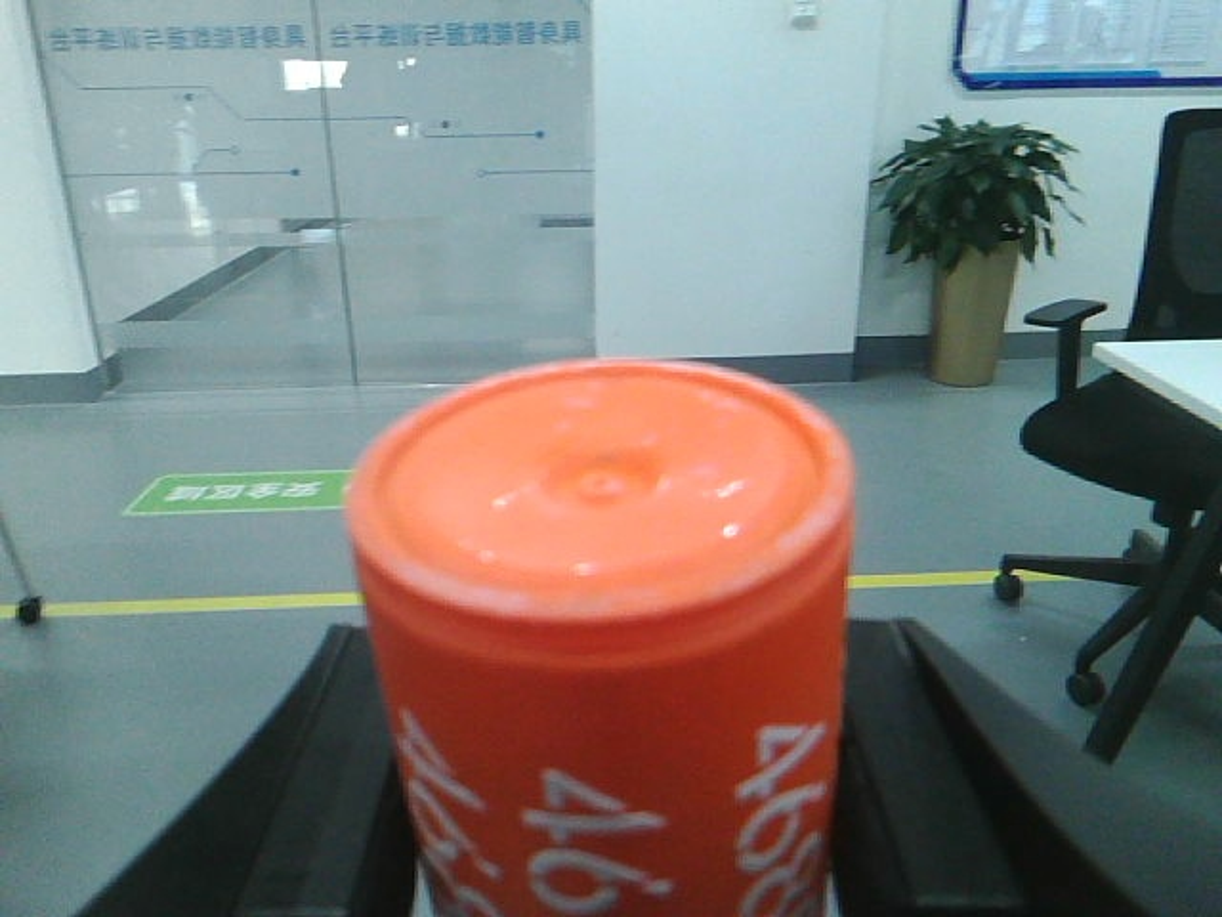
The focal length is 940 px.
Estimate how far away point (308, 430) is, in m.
3.145
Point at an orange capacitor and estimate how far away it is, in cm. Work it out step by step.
Location: (604, 545)
Edges: (371, 638), (842, 638)
Size in pixels = 842 - 371 = 471 px
True size ≈ 4.0 cm
Depth = focal length · true size / size in pixels = 940 · 4.0 / 471 = 8.0 cm
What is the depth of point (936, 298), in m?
3.504
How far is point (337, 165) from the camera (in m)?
3.255
